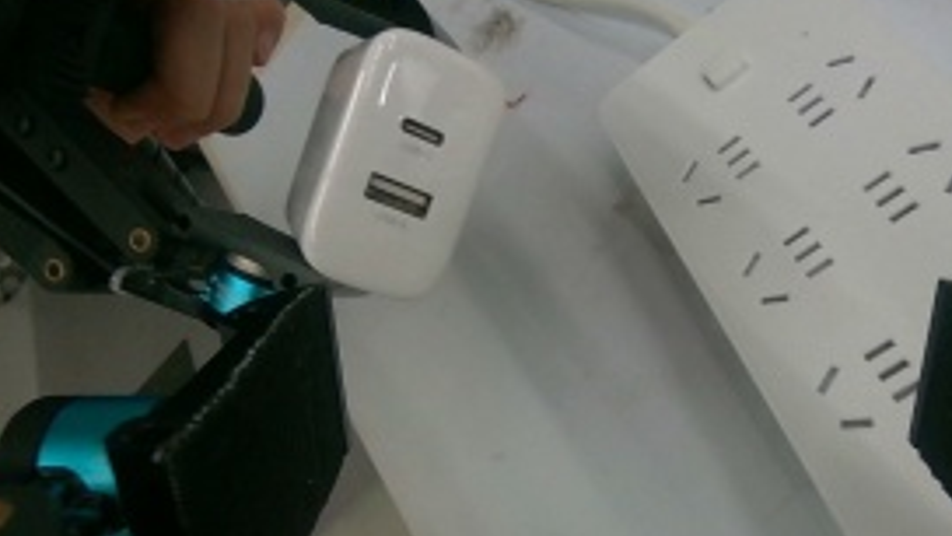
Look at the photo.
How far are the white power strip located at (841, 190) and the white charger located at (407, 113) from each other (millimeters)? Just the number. 126
